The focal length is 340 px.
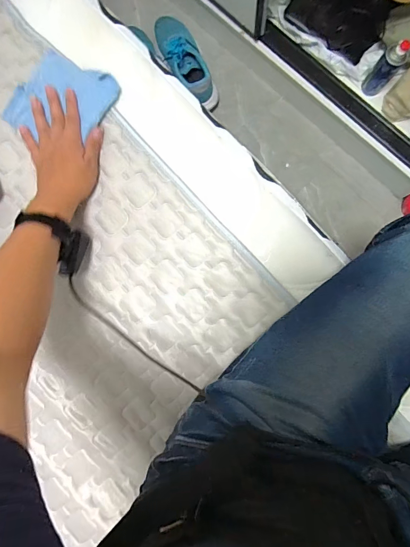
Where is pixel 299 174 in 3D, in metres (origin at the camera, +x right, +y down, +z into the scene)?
(0.299, -0.313, 1.071)

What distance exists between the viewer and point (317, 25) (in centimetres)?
88.8

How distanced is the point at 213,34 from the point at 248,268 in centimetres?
89.1

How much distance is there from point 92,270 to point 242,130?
2.327 feet

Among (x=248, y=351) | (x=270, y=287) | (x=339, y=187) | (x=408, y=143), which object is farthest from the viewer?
(x=339, y=187)

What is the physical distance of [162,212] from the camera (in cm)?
55.2

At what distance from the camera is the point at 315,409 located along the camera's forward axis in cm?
39.9

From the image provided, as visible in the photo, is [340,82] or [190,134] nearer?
[190,134]

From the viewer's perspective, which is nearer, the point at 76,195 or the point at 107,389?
the point at 76,195

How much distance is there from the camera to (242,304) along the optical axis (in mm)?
552

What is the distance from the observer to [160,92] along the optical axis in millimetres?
560

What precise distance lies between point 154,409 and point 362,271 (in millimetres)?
388

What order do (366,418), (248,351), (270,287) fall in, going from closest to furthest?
(366,418)
(248,351)
(270,287)

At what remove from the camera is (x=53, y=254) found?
18.06 inches

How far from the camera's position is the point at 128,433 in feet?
1.83

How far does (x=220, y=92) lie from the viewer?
3.356 feet

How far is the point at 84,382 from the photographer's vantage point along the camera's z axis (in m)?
0.56

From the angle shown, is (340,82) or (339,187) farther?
(339,187)

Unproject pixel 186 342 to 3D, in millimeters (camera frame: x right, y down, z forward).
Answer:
(-30, 114, 563)

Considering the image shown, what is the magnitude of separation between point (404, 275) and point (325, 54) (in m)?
0.73

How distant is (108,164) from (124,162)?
28mm

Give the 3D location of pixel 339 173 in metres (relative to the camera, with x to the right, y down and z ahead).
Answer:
(0.405, -0.301, 1.025)

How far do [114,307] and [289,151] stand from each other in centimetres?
78.2
